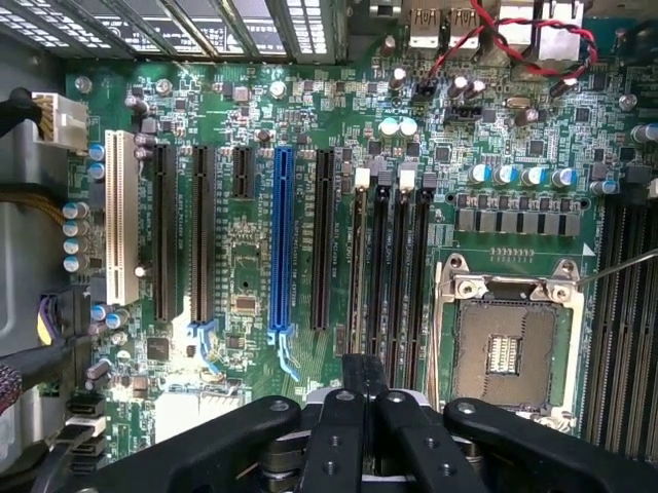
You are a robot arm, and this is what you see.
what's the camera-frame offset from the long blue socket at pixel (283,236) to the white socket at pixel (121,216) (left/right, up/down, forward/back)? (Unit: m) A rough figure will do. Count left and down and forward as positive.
[0.08, -0.01, -0.01]
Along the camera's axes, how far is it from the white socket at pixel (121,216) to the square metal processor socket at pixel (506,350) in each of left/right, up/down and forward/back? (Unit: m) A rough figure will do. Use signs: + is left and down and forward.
[-0.19, 0.07, 0.01]
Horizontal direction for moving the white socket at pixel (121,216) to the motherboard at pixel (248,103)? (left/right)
right
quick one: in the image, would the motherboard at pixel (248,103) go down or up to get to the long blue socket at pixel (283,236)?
down
